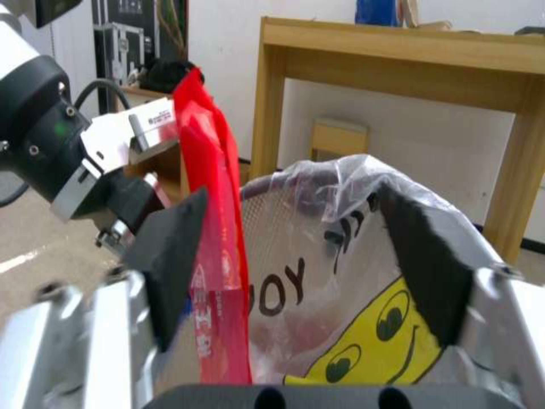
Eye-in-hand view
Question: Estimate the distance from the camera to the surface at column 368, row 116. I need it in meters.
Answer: Estimated at 1.81 m.

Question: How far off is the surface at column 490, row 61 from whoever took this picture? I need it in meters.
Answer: Looks like 1.20 m.

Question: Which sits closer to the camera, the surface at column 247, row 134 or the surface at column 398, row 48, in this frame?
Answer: The surface at column 398, row 48 is the nearer one.

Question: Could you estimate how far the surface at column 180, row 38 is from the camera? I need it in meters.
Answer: 2.58 m or so.

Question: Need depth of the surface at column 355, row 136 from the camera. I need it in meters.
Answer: Roughly 1.63 m.

